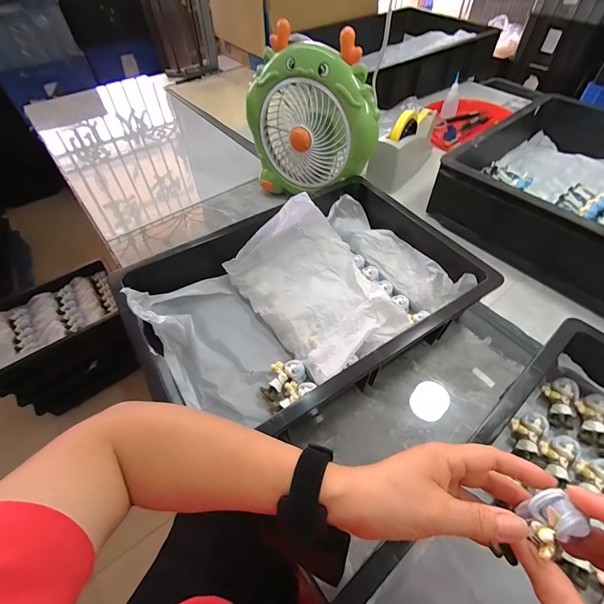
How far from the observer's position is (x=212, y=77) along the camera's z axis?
1.29m

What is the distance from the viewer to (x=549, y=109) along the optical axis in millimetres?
701

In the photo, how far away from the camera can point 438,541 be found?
324mm

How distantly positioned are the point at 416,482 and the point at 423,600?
0.18 meters

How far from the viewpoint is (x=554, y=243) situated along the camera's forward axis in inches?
20.01

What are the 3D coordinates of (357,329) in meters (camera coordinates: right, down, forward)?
(0.072, 0.036, 0.420)

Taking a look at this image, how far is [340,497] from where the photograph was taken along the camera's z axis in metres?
0.22

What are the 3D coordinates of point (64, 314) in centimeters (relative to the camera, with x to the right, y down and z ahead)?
(-123.3, 6.4, 167.3)

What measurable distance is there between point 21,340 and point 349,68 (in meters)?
1.93

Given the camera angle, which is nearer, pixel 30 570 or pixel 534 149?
pixel 30 570

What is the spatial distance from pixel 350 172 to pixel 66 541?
1.917 ft

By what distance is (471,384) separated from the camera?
435 millimetres

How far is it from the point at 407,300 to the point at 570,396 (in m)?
0.22

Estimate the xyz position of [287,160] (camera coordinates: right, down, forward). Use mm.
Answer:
(-29, -287, 653)

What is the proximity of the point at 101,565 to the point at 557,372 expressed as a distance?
4.179 ft

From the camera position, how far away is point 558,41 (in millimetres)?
1794

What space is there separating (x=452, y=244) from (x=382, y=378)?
225 millimetres

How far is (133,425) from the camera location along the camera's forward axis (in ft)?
0.86

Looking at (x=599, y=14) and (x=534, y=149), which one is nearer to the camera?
(x=534, y=149)

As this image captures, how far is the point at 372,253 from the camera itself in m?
0.54

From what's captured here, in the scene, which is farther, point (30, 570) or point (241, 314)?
point (241, 314)

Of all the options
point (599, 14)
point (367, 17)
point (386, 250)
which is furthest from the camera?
point (599, 14)

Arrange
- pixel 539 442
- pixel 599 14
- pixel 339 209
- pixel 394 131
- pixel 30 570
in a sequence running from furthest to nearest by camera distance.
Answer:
pixel 599 14 > pixel 394 131 > pixel 339 209 > pixel 539 442 > pixel 30 570
